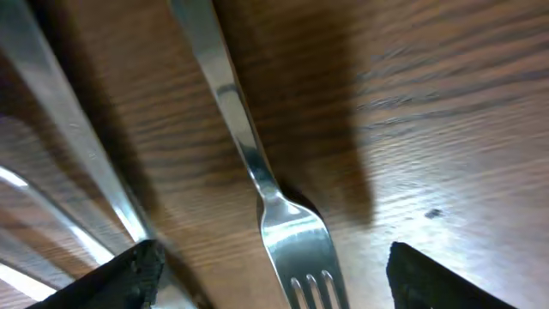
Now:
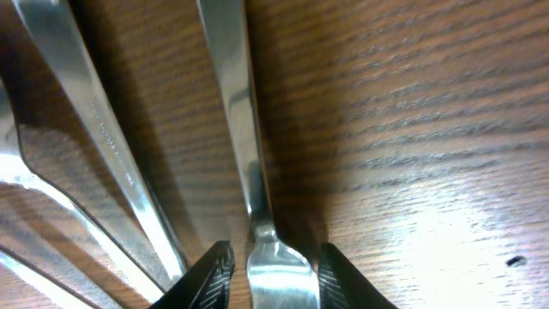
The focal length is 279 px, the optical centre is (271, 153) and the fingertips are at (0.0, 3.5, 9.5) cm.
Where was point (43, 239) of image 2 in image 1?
[3, 229]
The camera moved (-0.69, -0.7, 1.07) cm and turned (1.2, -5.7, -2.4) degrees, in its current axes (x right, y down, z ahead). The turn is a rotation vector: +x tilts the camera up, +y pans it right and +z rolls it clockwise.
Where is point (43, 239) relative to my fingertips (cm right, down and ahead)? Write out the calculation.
In image 1: (3, 229)
Lens distortion: small, but the point shifts too little to triangulate reliably
Depth ~ 12.2 cm
Right of the camera = (x - centre x) * depth / focal length = (43 - 271) * 12.2 / 279 = -10.0 cm
Down from the camera = (y - centre y) * depth / focal length = (239 - 153) * 12.2 / 279 = 3.8 cm
From the fingertips = (right, down, depth) - fingertips = (-10.0, 3.8, 12.2) - (0.0, 3.5, 9.5) = (-10.0, 0.3, 2.7) cm
Between the fingers? no
